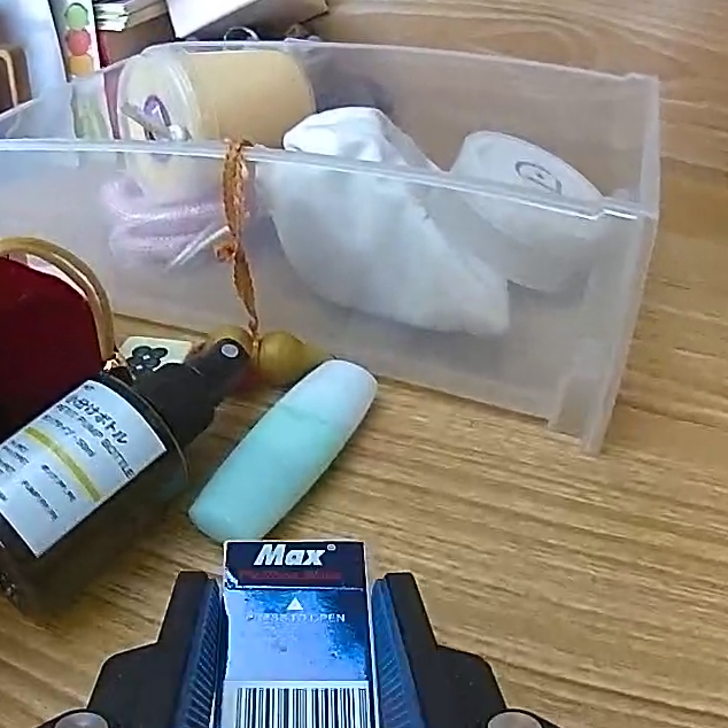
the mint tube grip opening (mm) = 23
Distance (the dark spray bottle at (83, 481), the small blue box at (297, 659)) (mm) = 67
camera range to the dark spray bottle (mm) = 151
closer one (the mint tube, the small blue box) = small blue box
